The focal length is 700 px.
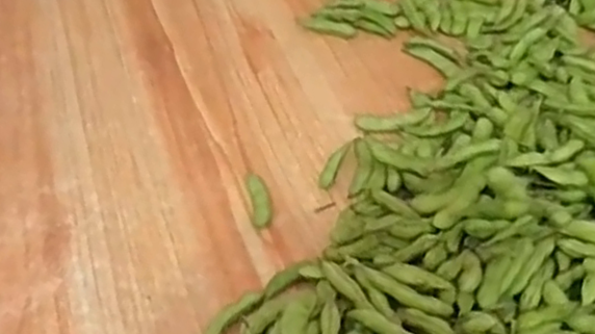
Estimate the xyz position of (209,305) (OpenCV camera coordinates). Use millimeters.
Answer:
(-55, 87, 439)

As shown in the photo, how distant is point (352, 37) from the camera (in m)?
0.64

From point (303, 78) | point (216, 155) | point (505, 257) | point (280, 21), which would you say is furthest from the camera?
point (280, 21)

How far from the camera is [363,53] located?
621 mm

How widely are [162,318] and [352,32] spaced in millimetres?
326

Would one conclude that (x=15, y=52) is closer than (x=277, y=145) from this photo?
No

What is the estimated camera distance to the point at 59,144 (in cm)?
54.1

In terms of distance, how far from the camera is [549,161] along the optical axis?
48.1 cm

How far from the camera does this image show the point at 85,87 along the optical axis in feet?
1.92

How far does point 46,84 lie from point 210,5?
0.581 feet

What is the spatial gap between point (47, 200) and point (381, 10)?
336 millimetres

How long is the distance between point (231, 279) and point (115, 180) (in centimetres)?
12.5

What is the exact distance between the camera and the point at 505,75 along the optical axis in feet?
1.86

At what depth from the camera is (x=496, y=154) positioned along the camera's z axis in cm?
46.9

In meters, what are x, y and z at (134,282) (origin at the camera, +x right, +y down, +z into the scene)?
(-0.105, 0.075, 0.448)

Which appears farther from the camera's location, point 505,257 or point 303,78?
point 303,78

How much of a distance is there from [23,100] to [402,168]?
1.018 ft

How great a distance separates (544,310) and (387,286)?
8.9cm

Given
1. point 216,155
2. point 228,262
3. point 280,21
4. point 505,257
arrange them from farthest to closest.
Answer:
1. point 280,21
2. point 216,155
3. point 228,262
4. point 505,257

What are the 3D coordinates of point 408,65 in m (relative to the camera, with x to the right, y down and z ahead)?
(0.094, -0.086, 0.610)

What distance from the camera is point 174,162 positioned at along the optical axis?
1.727ft

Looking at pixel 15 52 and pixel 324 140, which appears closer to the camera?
pixel 324 140

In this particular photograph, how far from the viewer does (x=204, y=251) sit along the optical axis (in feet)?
1.54
